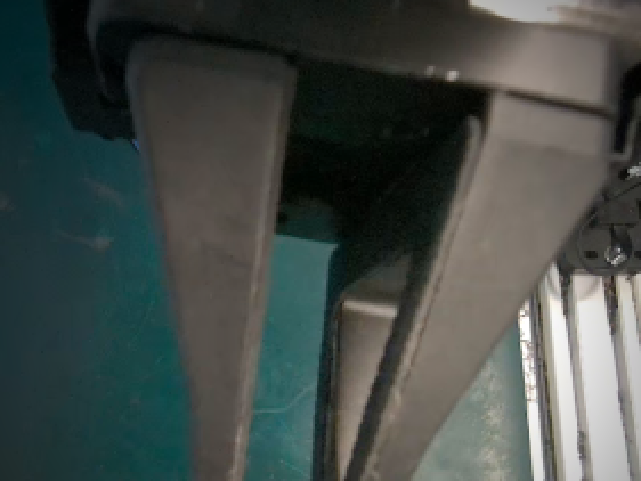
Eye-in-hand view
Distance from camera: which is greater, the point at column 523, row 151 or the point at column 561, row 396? The farther one is the point at column 561, row 396.
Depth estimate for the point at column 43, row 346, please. 36.5 centimeters or so.
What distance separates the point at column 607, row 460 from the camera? Approximately 36.2 centimeters.
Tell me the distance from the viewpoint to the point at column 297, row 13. Its depth is about 7.0 centimeters.
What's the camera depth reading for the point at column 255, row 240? The depth is 7.1 centimeters.
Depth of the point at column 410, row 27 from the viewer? Roughly 7.2 centimeters from the viewpoint.
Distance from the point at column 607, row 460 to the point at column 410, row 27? It comes to 38.1 centimeters.
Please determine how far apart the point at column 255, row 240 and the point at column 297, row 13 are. The distance is about 2.7 centimeters.
